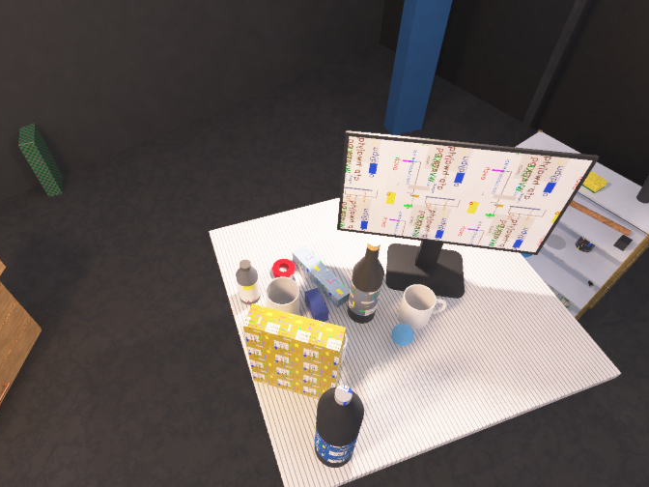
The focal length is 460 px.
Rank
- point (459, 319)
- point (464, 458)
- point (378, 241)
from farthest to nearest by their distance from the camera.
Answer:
point (464, 458), point (459, 319), point (378, 241)

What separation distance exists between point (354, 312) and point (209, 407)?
1.12 metres

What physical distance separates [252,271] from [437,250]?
51.7 centimetres

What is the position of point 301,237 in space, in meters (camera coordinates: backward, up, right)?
(-1.431, 0.019, -0.072)

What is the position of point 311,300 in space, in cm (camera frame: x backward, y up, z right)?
(-122.9, -15.2, -3.6)

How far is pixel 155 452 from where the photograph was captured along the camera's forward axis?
6.127 feet

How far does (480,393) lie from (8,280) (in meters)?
2.43

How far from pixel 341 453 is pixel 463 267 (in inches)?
27.00

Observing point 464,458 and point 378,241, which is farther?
point 464,458

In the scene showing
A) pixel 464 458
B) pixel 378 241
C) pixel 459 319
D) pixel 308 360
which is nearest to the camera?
pixel 308 360

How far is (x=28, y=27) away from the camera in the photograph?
2297 millimetres

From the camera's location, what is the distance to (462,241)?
4.077ft

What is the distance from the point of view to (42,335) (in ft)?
7.15

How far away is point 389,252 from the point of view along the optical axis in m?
1.39

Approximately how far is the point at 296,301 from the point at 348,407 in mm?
401

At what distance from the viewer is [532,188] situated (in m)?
1.08

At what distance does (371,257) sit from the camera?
3.476 ft

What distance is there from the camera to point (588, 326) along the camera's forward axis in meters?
2.35

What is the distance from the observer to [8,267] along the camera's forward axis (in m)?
2.43

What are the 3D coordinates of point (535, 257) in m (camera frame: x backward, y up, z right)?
(-2.380, -0.071, 1.060)

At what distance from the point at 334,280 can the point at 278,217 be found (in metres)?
0.32
